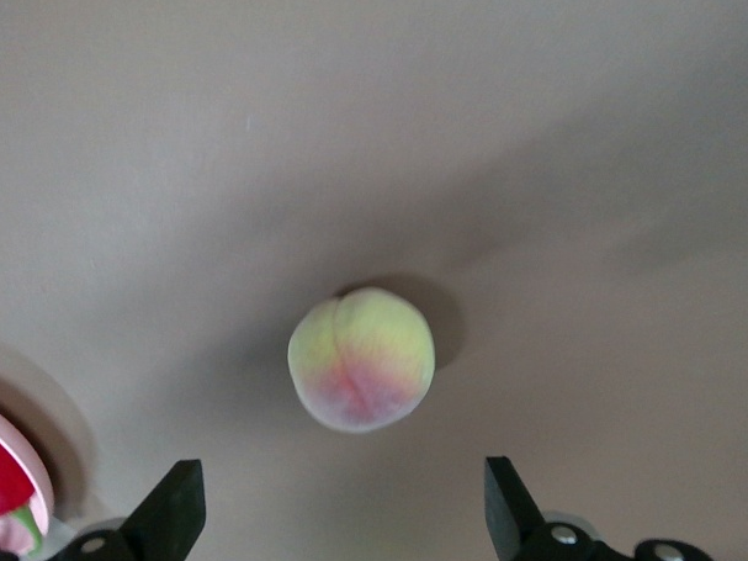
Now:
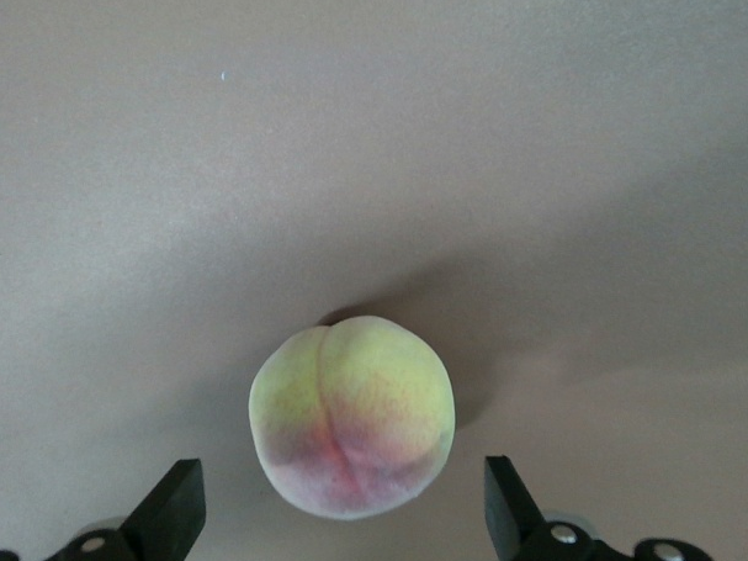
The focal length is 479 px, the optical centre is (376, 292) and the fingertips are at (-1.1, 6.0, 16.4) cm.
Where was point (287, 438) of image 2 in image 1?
[316, 375]
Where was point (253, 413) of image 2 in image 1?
[291, 361]
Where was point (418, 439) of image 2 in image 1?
[405, 371]
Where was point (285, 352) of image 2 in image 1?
[310, 318]
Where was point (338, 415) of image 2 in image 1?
[349, 358]
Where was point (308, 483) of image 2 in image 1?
[331, 405]
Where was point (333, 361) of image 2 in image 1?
[343, 323]
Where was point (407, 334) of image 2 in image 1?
[397, 299]
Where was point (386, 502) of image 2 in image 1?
[387, 416]
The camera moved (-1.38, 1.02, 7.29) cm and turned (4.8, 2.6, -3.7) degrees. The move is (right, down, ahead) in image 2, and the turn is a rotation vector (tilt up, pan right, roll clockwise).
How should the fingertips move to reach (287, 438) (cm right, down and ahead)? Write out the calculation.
Match in image 1: (316, 375)
Lens distortion: small
With the camera's turn undone = (316, 375) rotated by (-4.8, -2.6, 3.7) degrees = (286, 413)
Disparity in y = 413 - 438 = -25 px
Pixels from centre = 413 - 292 = 121 px
Depth = (focal length * move down - pixels from centre * move ahead) / disparity = (479 * 1.02 - 121 * 7.29) / (-25) = (488.58 - 882.09) / (-25) = -393.51 / (-25) = 15.7 cm
Right of the camera = (x - centre x) * depth / focal length = (287 - 376) * 15.7 / 479 = -2.9 cm
Down from the camera = (y - centre y) * depth / focal length = (438 - 292) * 15.7 / 479 = 4.8 cm
From the fingertips = (right, down, depth) - fingertips = (-2.9, 4.8, 15.7) - (-1.1, 6.0, 16.4) = (-1.8, -1.2, -0.7) cm
If I closed now, would that point be between the fingertips? maybe
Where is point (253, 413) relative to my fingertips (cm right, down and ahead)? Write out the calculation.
Match in image 1: (291, 361)
Lens distortion: small
With the camera's turn undone = (291, 361) rotated by (-4.8, -2.6, 3.7) degrees = (261, 397)
Disparity in y = 397 - 413 = -16 px
Pixels from centre = 397 - 292 = 105 px
Depth = (focal length * move down - pixels from centre * move ahead) / disparity = (479 * 1.02 - 105 * 7.29) / (-16) = (488.58 - 765.45) / (-16) = -276.87 / (-16) = 17.3 cm
Right of the camera = (x - centre x) * depth / focal length = (253 - 376) * 17.3 / 479 = -4.4 cm
Down from the camera = (y - centre y) * depth / focal length = (413 - 292) * 17.3 / 479 = 4.4 cm
From the fingertips = (right, down, depth) - fingertips = (-4.4, 4.4, 17.3) - (-1.1, 6.0, 16.4) = (-3.3, -1.6, 0.9) cm
If I closed now, would that point be between the fingertips? maybe
